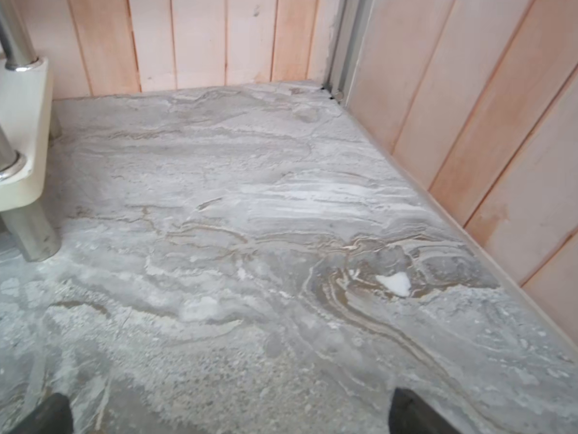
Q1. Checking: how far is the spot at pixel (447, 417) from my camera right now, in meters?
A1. About 0.177 m

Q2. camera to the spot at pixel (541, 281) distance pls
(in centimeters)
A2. About 30.4 cm

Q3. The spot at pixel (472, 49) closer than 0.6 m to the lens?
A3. Yes

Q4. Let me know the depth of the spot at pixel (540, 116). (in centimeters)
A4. About 28.9 cm

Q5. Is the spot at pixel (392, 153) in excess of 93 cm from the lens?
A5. No

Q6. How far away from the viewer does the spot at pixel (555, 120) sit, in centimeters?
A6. About 28.1 cm

